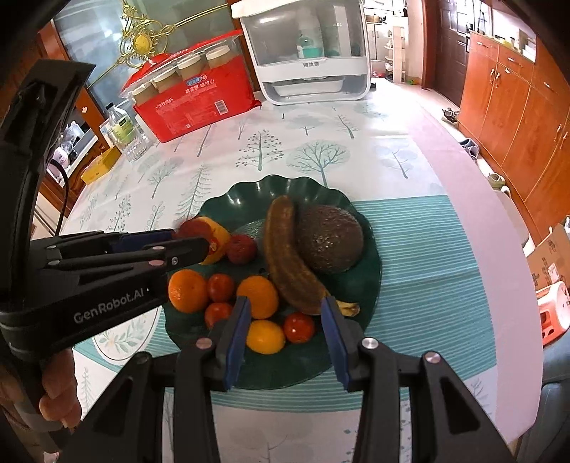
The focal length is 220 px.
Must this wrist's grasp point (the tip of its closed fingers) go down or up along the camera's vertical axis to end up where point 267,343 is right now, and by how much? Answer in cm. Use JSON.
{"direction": "down", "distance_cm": 4.7}

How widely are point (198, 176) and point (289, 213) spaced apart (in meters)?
0.228

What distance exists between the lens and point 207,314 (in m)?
0.193

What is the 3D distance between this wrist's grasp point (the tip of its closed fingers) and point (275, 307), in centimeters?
6.1

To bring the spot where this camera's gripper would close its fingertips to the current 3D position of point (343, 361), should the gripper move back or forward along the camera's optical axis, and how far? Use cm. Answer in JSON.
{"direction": "back", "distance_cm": 5.6}

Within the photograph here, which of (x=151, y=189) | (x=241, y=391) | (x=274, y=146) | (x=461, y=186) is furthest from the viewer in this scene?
(x=151, y=189)

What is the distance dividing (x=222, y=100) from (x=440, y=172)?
0.479m

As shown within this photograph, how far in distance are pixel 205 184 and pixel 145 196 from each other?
0.161m

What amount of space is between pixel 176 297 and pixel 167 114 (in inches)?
18.53

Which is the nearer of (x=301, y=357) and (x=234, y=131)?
(x=301, y=357)

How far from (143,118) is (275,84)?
0.349m

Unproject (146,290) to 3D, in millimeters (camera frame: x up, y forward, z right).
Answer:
(-18, 73, -56)

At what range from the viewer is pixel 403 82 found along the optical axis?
2027 millimetres

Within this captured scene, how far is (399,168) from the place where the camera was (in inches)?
10.92

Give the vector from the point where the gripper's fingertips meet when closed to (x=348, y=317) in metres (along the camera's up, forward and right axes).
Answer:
(-0.026, 0.045, 0.053)

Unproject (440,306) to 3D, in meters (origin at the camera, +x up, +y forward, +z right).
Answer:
(-0.063, 0.176, 0.159)

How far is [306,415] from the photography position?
0.155 m

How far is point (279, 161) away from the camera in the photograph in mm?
330

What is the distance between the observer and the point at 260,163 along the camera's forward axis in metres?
0.338

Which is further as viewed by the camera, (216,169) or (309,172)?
(216,169)

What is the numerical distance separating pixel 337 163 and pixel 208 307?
26.1cm

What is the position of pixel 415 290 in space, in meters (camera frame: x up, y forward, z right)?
(-0.046, 0.193, 0.133)

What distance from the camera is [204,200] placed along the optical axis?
12.67 inches

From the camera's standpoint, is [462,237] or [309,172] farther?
[309,172]

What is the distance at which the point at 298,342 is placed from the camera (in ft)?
0.576

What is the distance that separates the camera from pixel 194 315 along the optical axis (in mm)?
215

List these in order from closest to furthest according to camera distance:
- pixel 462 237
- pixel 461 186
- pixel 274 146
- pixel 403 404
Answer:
pixel 403 404, pixel 462 237, pixel 461 186, pixel 274 146
